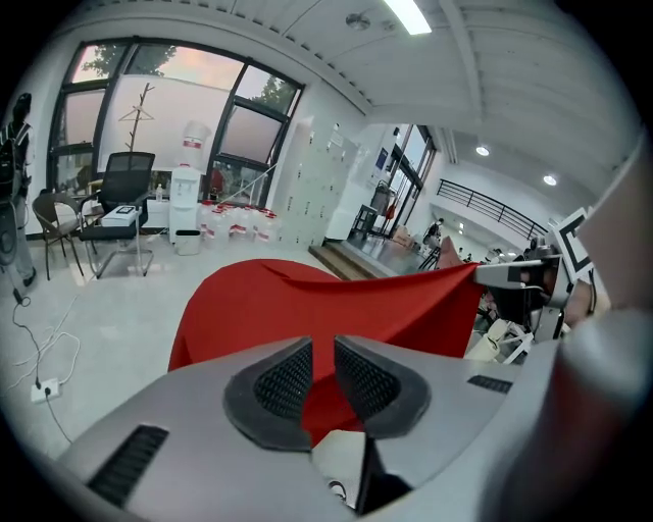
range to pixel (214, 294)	29.8 centimeters
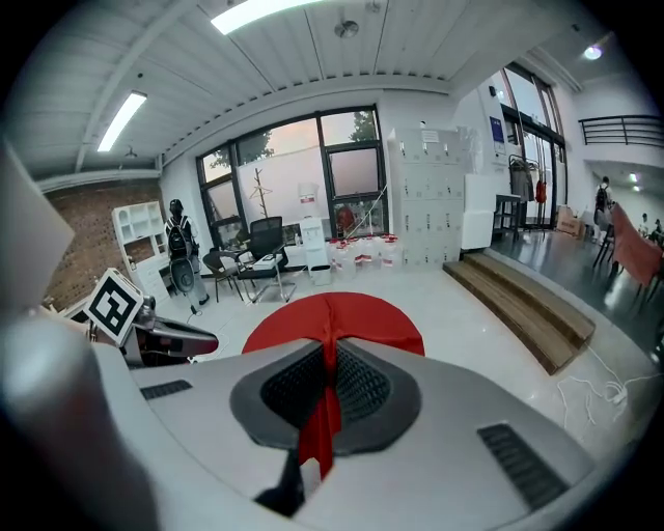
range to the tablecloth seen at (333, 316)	48.1 centimeters
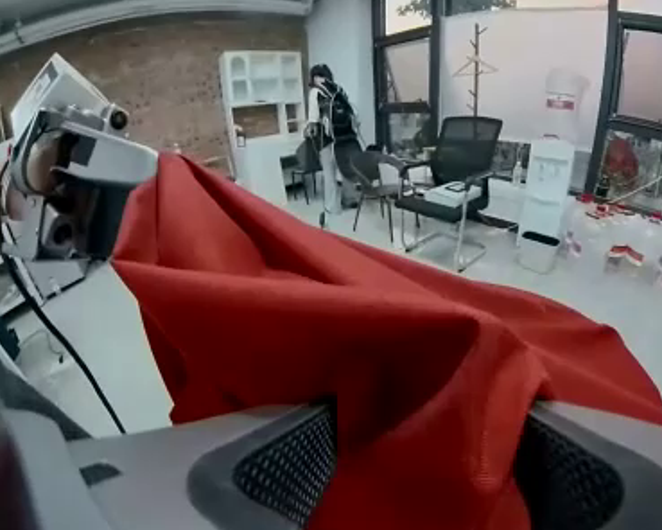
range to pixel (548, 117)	124.6 centimeters
